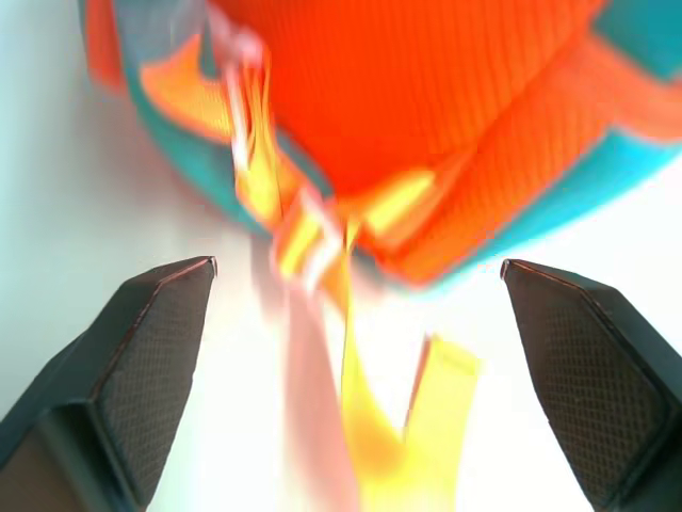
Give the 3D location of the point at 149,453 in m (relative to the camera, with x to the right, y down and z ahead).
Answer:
(-0.030, 0.032, 0.068)

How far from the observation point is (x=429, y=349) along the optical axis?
0.166 m

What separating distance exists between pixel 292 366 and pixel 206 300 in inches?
2.36

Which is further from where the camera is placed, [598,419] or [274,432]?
[274,432]

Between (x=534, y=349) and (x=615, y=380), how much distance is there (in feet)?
0.080

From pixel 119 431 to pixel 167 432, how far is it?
0.053 feet

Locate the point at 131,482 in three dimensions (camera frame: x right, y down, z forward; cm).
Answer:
(-3.1, 3.4, 6.4)

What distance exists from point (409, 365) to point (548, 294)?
0.285ft

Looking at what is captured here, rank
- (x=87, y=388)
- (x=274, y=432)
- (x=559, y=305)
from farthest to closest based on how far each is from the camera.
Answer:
(x=274, y=432) > (x=559, y=305) > (x=87, y=388)

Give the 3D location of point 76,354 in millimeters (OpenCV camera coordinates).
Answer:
(-37, 14, 60)

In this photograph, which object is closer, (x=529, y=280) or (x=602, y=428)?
(x=602, y=428)

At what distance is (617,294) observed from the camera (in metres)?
0.072

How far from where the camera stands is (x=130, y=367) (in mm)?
62

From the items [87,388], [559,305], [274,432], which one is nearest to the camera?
[87,388]

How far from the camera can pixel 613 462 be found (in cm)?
6.5

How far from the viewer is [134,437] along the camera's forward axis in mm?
64

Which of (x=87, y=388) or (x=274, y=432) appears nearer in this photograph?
(x=87, y=388)

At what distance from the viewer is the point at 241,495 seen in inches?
5.01

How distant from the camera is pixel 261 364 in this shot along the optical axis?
0.147m

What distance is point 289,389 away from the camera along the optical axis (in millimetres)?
146

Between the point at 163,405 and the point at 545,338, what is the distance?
0.073 m

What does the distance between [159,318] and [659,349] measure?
78 mm

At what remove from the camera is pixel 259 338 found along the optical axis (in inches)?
5.89
